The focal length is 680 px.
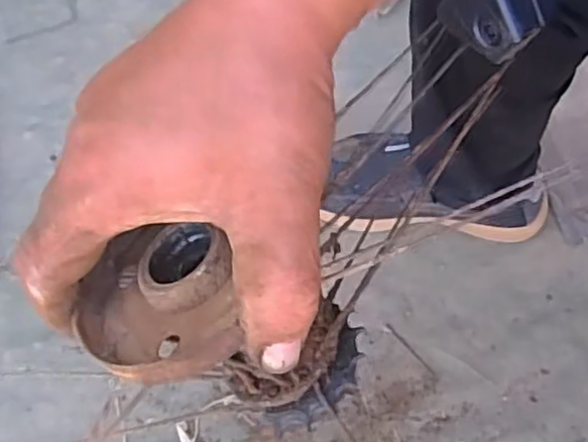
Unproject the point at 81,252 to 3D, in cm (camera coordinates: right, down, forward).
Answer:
(-6.8, 1.0, 23.0)

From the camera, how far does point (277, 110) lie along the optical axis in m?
0.204

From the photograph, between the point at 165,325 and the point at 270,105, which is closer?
the point at 270,105

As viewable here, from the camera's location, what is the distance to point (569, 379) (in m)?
0.662

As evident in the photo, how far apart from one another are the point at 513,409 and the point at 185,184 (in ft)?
1.793

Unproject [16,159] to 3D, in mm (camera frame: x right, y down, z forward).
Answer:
(-299, -66, 784)

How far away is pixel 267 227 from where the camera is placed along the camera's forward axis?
201mm

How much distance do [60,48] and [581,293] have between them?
654mm

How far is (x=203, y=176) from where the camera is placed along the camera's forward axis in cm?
21.1

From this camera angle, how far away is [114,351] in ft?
0.796

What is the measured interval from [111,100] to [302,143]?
64mm

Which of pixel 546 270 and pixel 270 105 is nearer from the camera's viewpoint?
pixel 270 105

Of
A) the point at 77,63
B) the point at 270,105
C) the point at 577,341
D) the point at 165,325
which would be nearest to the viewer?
the point at 270,105

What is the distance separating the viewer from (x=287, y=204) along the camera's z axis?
202 mm

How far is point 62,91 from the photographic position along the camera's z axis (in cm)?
81.7

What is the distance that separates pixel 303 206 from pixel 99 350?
0.306 ft

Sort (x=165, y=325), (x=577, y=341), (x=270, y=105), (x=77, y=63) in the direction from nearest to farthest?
(x=270, y=105)
(x=165, y=325)
(x=577, y=341)
(x=77, y=63)

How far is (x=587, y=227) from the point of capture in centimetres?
68.8

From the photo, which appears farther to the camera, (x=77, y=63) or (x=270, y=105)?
(x=77, y=63)

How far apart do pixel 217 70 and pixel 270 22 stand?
2.1cm

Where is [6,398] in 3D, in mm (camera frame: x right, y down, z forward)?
(-275, 172, 694)

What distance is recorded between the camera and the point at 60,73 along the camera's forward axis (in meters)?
0.827

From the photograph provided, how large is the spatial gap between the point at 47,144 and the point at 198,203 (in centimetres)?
63.2
